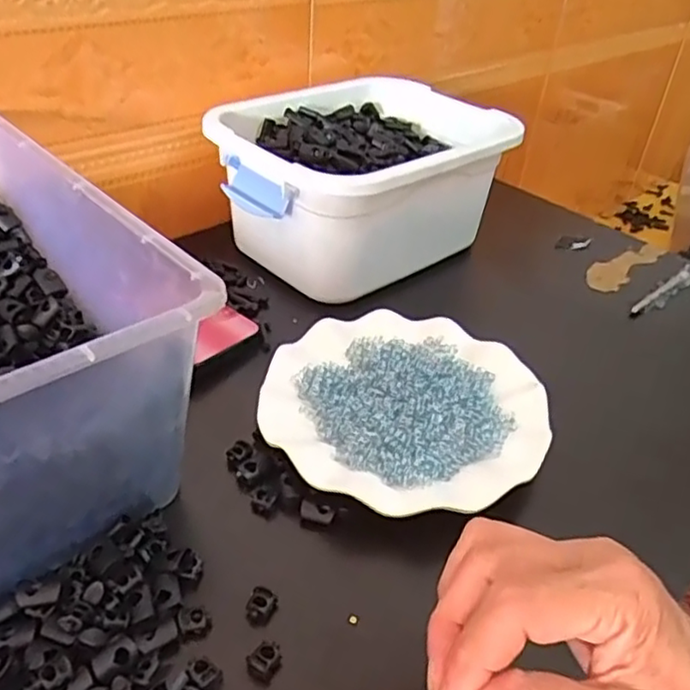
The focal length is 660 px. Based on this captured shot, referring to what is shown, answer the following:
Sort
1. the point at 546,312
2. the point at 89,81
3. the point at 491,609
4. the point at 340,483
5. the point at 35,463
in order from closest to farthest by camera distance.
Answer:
the point at 491,609 < the point at 35,463 < the point at 340,483 < the point at 89,81 < the point at 546,312

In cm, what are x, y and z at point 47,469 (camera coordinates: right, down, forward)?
(-13.2, 5.5, 29.2)

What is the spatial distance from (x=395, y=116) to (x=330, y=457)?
40.6 cm

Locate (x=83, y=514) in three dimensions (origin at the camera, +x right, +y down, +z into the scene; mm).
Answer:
(-131, 85, 330)

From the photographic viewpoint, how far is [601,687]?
0.736 ft

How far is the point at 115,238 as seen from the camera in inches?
14.17

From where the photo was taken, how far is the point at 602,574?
22.3cm

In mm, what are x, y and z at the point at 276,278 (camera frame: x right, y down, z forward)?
(-59, -58, 571)

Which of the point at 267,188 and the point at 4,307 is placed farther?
the point at 267,188

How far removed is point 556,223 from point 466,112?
0.160 m

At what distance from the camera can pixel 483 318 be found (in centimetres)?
62.3

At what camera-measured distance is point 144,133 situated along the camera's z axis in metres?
0.555

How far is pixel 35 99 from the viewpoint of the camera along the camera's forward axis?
1.581 ft

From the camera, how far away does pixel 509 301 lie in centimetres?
61.3

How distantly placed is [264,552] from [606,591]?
21.1cm

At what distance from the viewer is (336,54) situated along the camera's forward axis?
0.659 meters

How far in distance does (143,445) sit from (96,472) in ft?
0.090

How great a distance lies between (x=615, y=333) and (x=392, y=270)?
21.3 cm

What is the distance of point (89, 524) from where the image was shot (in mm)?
342

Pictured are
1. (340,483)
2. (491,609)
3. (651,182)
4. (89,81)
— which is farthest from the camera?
(651,182)

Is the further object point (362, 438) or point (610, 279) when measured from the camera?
point (610, 279)

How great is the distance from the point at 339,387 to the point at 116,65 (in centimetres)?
30.7

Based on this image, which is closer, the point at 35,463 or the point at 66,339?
the point at 35,463
